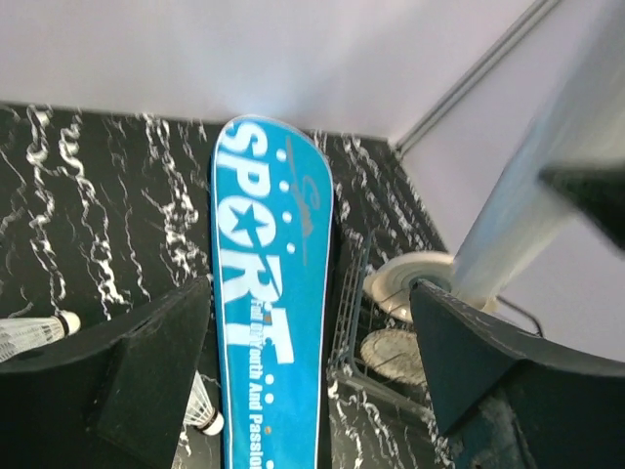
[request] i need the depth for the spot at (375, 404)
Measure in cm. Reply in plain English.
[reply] The spot at (375, 404) appears at a camera distance of 59.1 centimetres.
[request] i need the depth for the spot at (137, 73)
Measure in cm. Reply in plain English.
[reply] The spot at (137, 73) appears at a camera distance of 57.4 centimetres.
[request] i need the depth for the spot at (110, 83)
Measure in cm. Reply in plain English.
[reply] The spot at (110, 83) appears at a camera distance of 57.3 centimetres.
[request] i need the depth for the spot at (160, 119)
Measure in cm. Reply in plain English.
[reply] The spot at (160, 119) appears at a camera distance of 66.1 centimetres.
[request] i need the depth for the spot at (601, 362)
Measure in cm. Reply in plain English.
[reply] The spot at (601, 362) appears at a camera distance of 7.2 centimetres.
